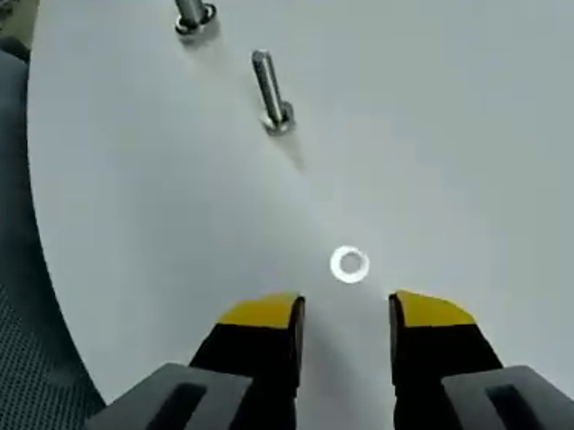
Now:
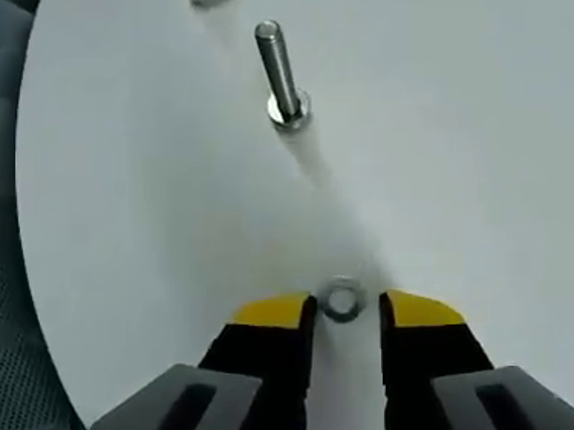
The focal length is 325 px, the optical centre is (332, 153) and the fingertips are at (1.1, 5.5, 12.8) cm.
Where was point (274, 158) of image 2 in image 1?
[270, 157]
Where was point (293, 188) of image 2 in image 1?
[287, 186]
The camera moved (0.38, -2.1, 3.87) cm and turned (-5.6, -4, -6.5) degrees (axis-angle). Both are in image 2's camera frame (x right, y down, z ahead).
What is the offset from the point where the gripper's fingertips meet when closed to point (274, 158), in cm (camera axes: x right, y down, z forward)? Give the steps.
Match in image 1: (270, 157)
Lens distortion: small
With the camera's turn undone = (270, 157) rotated by (5.6, 4, 6.5) degrees = (295, 120)
Shift in y = 120 - 158 = -38 px
Pixels from centre = 120 - 153 = -33 px
Depth = (focal length × move down - pixels from centre × move ahead) / shift = (325 × (-2.1) - (-33) × 3.87) / (-38) = (-682.5 - (-127.71)) / (-38) = -554.79 / (-38) = 14.6 cm
Right of the camera = (x - centre x) × depth / focal length = (274 - 332) × 14.6 / 325 = -2.6 cm
Down from the camera = (y - centre y) × depth / focal length = (158 - 153) × 14.6 / 325 = 0.2 cm
Offset = (right, down, depth) - fingertips = (-2.6, 0.2, 14.6) - (1.1, 5.5, 12.8) = (-3.7, -5.3, 1.8) cm
Would the fingertips close on that exact spot? no
